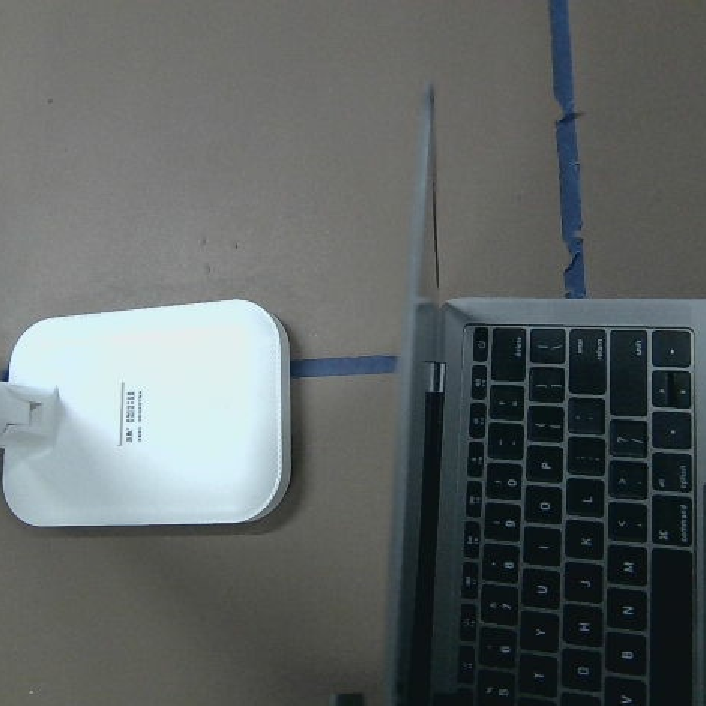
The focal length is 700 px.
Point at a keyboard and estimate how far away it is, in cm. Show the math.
Location: (574, 622)
Edge pixels: (463, 523), (692, 525)
Span in the image = √((692 - 463)² + (525 - 523)²) = 229 px
Real span ≈ 10.3 cm
Depth = focal length × real span / span in the image = 700 × 10.3 / 229 = 31.5 cm
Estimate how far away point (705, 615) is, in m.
0.308
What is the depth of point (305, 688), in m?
0.352
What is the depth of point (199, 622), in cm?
37.3
